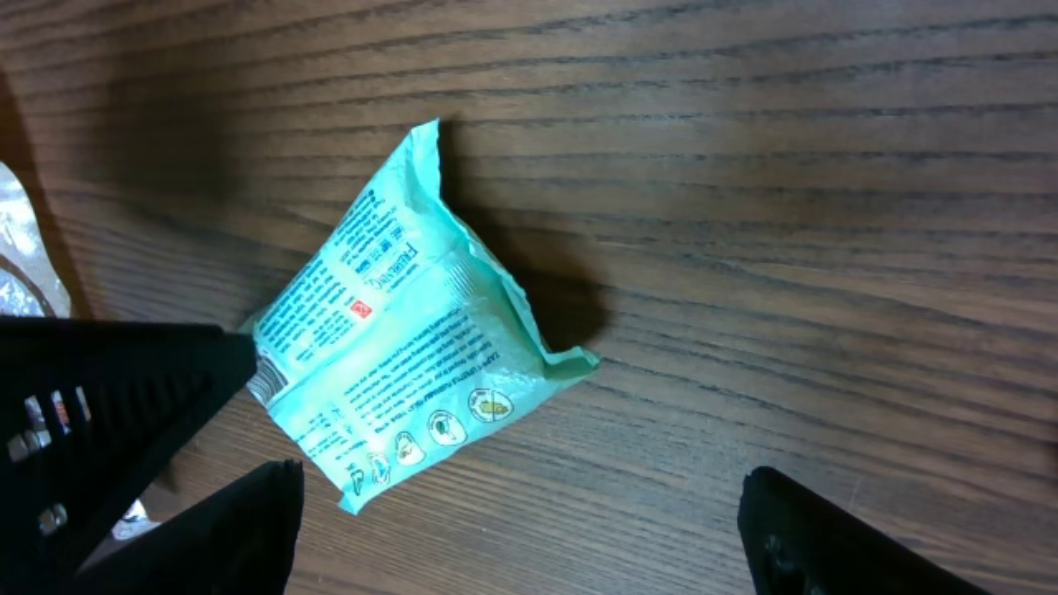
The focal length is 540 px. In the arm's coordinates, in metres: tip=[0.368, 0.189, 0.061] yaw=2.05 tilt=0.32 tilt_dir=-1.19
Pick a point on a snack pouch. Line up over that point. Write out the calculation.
Snack pouch: at (405, 361)
Going straight down, the gripper lands at: (587, 356)
Error right in the picture ≈ -0.050 m
Error up in the picture ≈ -0.008 m
Picture right, in the arm's axes = (cos(yaw), sin(yaw)) = (cos(2.05), sin(2.05)) = (-0.461, 0.887)
Picture up, in the arm's axes = (-sin(yaw), cos(yaw)) = (-0.887, -0.461)
Move = error right × picture right + error up × picture up = -0.050 × (-0.461, 0.887) + (-0.008) × (-0.887, -0.461) = (0.030, -0.041) m
Goal = tip + move = (0.368, 0.189) + (0.030, -0.041) = (0.398, 0.148) m
Distance to move = √(0.030² + (-0.041)²) = 0.051 m
Lined up before moving (within 0.02 m)? 0.051 ≥ 0.02, so no
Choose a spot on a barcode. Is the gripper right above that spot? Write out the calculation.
Barcode: at (266, 382)
Going straight down, the gripper lands at: (587, 356)
Error right in the picture ≈ -0.108 m
Error up in the picture ≈ -0.028 m
Picture right, in the arm's axes = (cos(yaw), sin(yaw)) = (cos(2.05), sin(2.05)) = (-0.461, 0.887)
Picture up, in the arm's axes = (-sin(yaw), cos(yaw)) = (-0.887, -0.461)
Move = error right × picture right + error up × picture up = -0.108 × (-0.461, 0.887) + (-0.028) × (-0.887, -0.461) = (0.075, -0.083) m
Goal = tip + move = (0.368, 0.189) + (0.075, -0.083) = (0.443, 0.106) m
Distance to move = √(0.075² + (-0.083)²) = 0.112 m
Lined up (within 0.02 m)? 0.112 ≥ 0.02, so no
